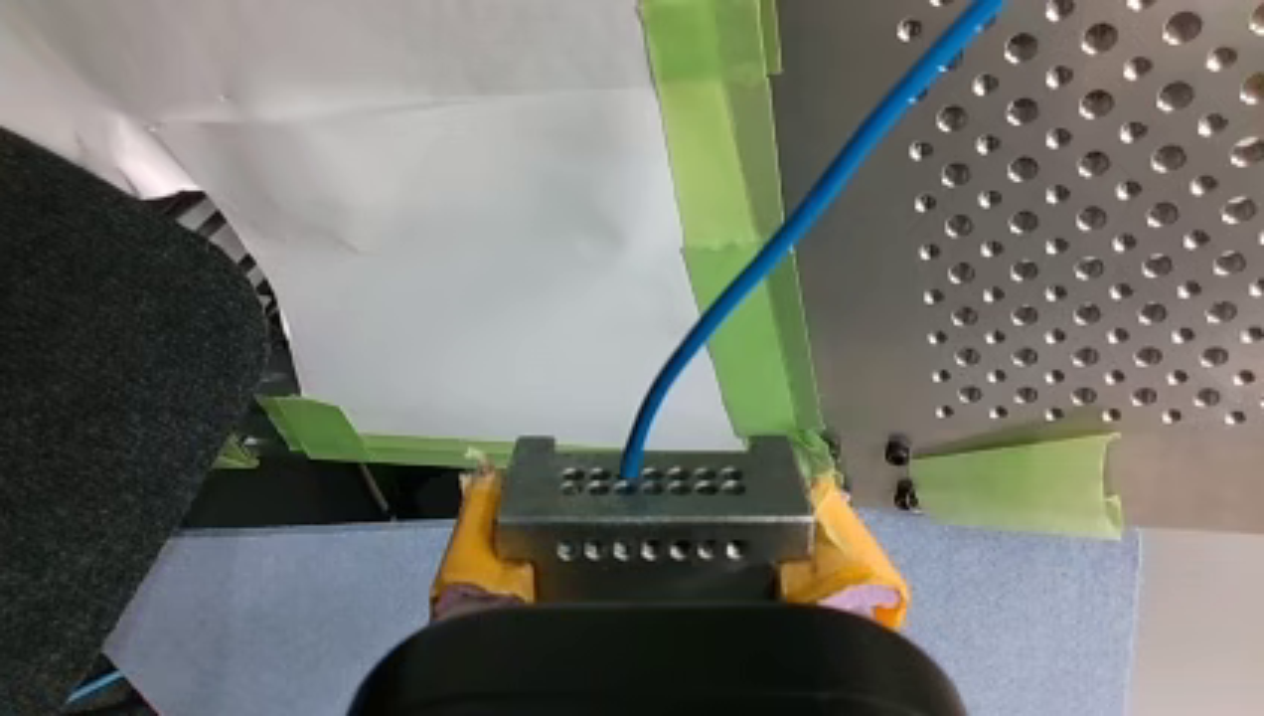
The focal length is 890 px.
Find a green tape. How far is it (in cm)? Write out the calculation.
Pixel: (1029, 487)
Endpoints: (921, 508), (1104, 487)
Span in pixels = sqrt((1104 - 921)**2 + (508 - 487)**2) = 184 px
Actual span ~ 7.4 cm
Depth = focal length * actual span / span in pixels = 890 * 7.4 / 184 = 35.8 cm
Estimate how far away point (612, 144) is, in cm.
32.7
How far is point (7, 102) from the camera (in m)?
0.434
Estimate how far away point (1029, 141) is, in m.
0.277
